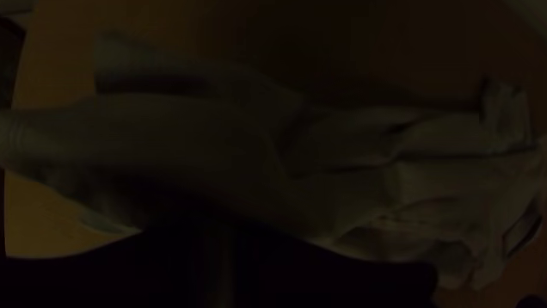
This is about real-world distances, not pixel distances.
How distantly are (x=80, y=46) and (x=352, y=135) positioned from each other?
8.62 inches

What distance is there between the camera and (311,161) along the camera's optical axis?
20.0 centimetres

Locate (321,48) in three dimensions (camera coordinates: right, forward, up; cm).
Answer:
(4.3, 23.8, 8.7)

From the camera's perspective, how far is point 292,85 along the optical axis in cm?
23.0

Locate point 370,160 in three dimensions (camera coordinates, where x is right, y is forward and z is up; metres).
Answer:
(0.071, 0.209, -0.005)

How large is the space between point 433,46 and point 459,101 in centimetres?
6.6

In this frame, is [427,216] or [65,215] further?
[427,216]

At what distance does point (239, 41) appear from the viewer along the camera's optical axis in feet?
0.724

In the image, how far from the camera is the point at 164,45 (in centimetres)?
20.5

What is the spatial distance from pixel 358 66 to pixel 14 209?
0.317m

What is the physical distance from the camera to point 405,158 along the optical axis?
216 millimetres

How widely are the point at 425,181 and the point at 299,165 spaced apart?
0.356 feet

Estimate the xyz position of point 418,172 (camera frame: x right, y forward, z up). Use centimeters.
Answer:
(11.6, 21.5, -1.5)

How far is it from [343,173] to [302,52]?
10.3cm

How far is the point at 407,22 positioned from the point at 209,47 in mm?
206

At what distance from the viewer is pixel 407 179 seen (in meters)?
0.214

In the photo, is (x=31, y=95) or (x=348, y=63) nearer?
(x=31, y=95)

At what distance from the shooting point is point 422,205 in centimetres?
21.9

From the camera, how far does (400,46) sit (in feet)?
0.860

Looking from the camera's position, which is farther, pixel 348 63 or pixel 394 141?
pixel 348 63

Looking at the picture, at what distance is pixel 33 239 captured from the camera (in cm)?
17.3
